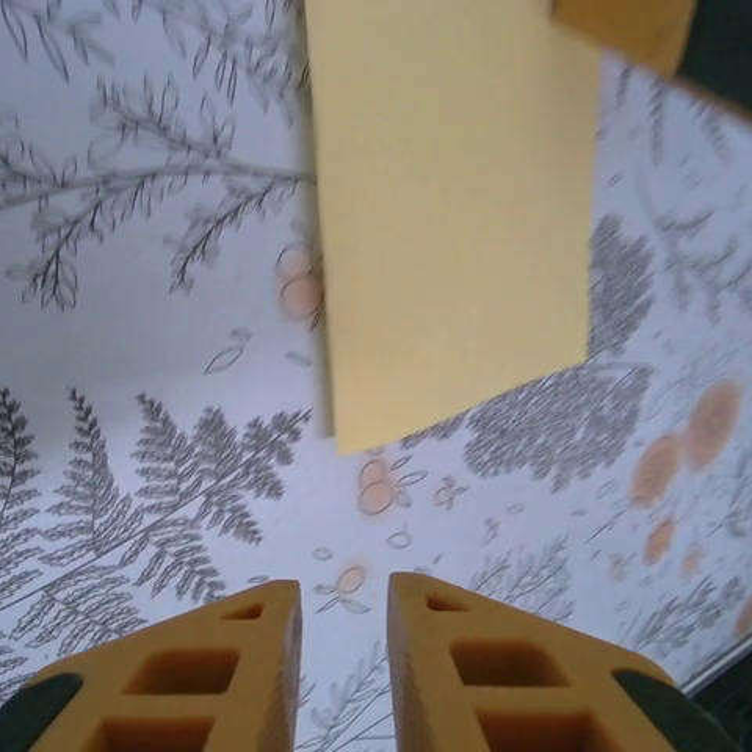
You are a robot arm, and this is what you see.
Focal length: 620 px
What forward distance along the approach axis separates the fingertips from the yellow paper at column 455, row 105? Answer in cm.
Approx. 9.0 cm
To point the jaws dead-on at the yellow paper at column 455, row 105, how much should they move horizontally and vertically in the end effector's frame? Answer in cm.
2.6 cm right; 6.7 cm up
